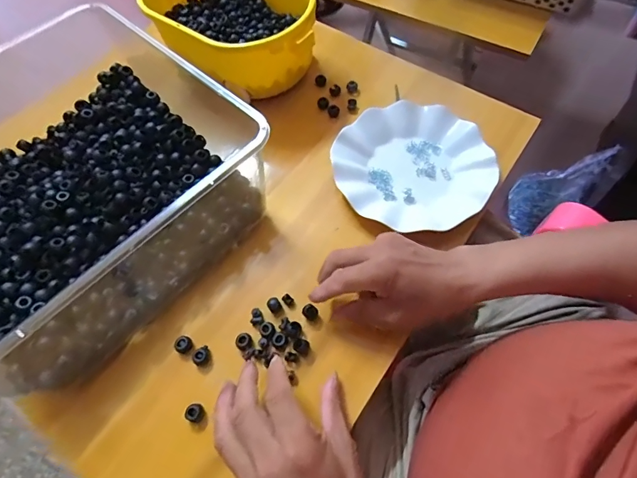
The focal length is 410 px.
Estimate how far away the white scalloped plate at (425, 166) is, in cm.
48.1
